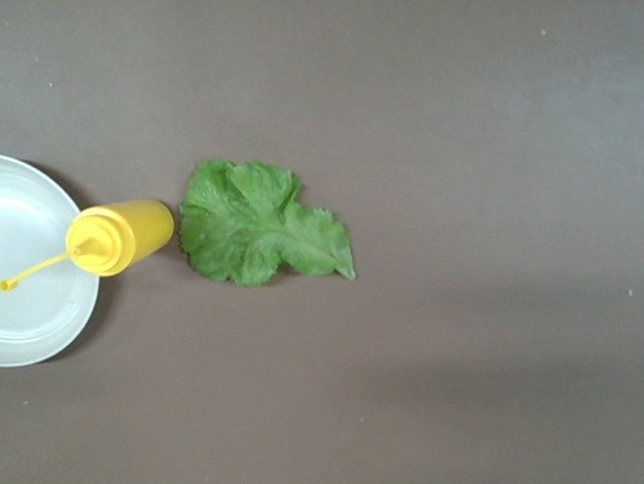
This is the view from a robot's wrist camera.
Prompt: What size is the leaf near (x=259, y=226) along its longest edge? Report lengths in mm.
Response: 148 millimeters.

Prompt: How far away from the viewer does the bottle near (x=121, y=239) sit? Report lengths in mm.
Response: 359 millimeters.

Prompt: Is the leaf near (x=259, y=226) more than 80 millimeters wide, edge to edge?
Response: Yes.

